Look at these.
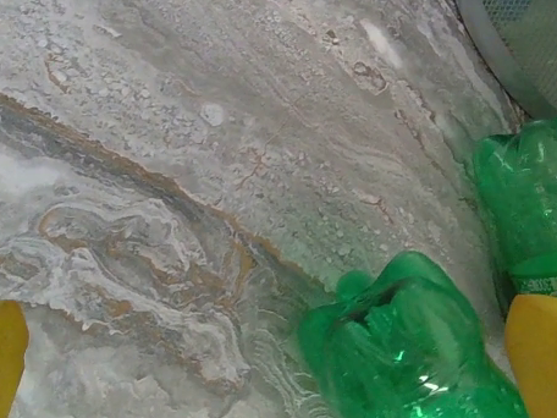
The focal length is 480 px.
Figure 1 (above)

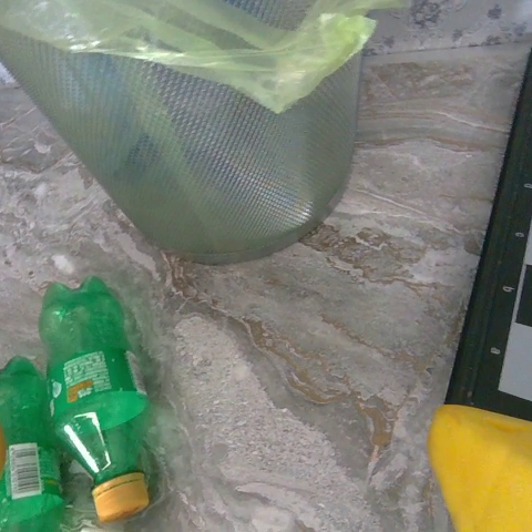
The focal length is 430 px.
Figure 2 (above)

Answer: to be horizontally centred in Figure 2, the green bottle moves right.
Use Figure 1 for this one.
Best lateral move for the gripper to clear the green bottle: left.
